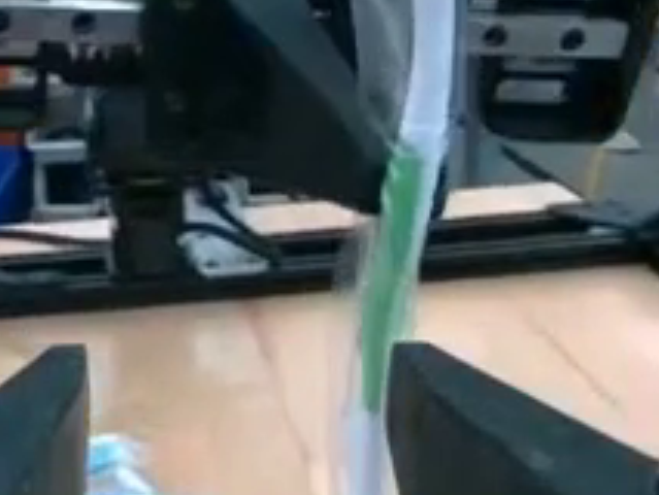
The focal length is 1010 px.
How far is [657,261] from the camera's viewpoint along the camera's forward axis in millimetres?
773

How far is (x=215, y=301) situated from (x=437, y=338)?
154 millimetres

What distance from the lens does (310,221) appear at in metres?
0.816

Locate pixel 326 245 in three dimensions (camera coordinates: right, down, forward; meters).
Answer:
(-0.006, -0.001, 0.764)

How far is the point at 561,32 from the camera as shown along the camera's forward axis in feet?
0.860

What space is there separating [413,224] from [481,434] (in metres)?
0.092

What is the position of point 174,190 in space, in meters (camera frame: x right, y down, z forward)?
(-0.110, -0.040, 0.696)

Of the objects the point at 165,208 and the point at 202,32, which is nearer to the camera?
the point at 202,32

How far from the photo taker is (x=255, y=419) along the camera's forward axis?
0.571m

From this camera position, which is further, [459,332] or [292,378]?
[459,332]

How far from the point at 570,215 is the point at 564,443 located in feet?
2.483

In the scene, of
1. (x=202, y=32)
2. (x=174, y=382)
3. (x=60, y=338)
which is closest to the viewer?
(x=202, y=32)

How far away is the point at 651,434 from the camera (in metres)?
0.576

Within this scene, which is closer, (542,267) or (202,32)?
(202,32)

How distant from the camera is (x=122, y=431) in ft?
1.819

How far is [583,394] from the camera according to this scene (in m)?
0.610

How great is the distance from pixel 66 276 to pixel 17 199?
166.5 cm

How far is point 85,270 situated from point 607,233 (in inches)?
15.26

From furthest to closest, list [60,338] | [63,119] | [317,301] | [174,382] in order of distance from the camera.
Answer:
[317,301], [60,338], [174,382], [63,119]

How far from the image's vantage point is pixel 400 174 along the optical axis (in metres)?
0.170

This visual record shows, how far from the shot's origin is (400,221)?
0.575 feet

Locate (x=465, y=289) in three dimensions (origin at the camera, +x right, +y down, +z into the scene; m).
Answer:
(0.091, 0.029, 0.736)

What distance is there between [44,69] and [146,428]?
1.162ft
